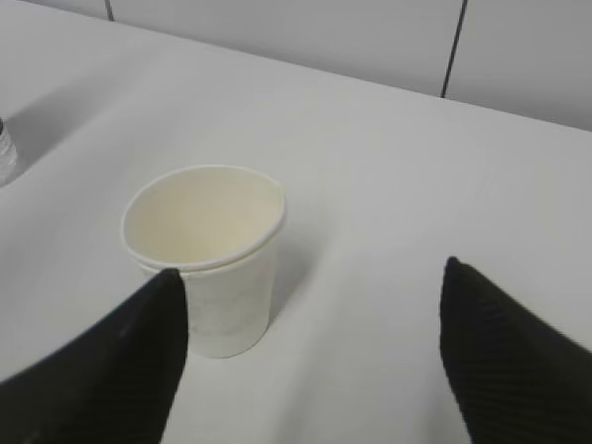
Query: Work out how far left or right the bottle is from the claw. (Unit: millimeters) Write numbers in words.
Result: left: two hundred twenty-three millimetres
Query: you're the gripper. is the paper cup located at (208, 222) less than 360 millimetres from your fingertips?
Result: yes
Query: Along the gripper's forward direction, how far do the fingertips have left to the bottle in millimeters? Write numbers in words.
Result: two hundred fifty-two millimetres
